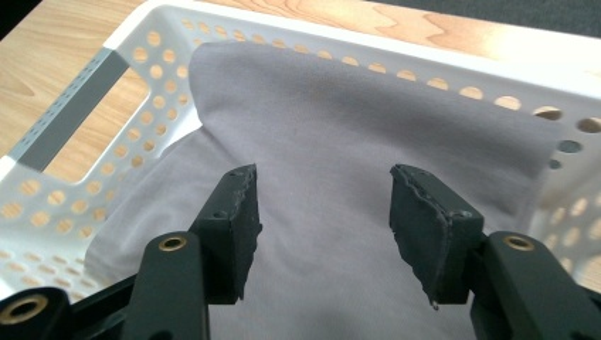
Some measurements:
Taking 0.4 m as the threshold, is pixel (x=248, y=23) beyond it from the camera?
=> no
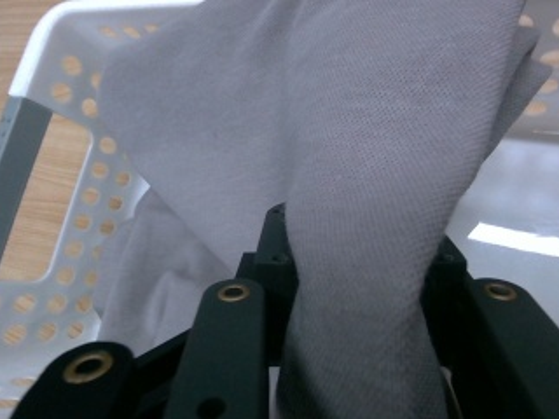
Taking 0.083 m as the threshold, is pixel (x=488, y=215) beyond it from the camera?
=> yes
